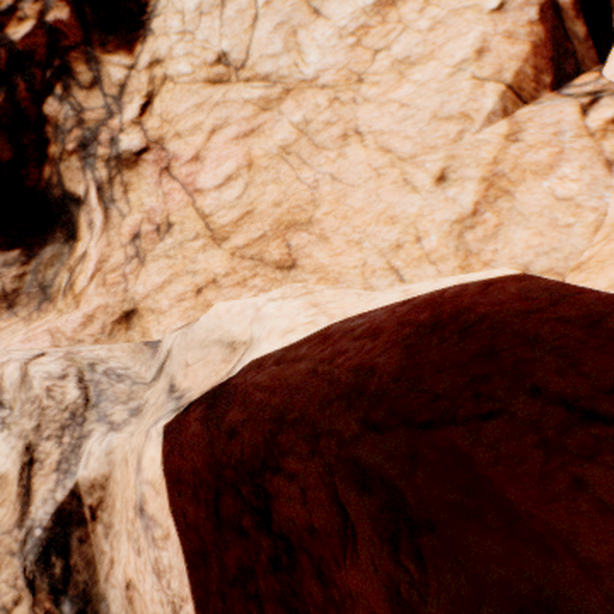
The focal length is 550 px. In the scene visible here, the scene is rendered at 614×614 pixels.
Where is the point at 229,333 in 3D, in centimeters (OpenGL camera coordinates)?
(-52, -18, -357)

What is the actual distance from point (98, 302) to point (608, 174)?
907 cm

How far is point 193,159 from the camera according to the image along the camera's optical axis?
12044mm

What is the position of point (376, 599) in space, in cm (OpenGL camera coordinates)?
(19, -81, -145)

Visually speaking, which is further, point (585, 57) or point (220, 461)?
point (585, 57)

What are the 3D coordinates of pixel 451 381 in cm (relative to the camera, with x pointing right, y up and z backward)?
(45, -25, -181)

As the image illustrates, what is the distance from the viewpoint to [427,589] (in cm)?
132

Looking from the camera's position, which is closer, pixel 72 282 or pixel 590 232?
pixel 590 232

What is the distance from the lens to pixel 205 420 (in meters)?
2.46

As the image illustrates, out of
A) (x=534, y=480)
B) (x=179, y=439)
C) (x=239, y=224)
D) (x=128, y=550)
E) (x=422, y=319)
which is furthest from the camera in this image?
(x=239, y=224)

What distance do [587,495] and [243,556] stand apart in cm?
136

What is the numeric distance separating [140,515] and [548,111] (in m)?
10.5

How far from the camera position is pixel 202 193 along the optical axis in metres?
11.7

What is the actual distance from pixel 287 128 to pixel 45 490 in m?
10.1

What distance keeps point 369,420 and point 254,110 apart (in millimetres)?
12144

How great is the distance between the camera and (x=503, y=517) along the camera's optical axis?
144 cm

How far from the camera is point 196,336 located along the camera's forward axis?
12.2ft

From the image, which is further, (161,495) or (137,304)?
(137,304)

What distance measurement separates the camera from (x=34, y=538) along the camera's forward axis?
3477mm

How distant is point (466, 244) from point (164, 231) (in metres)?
5.83

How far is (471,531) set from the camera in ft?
4.56

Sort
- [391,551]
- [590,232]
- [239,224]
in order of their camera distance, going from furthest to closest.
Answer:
1. [239,224]
2. [590,232]
3. [391,551]

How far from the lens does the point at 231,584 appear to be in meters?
2.30
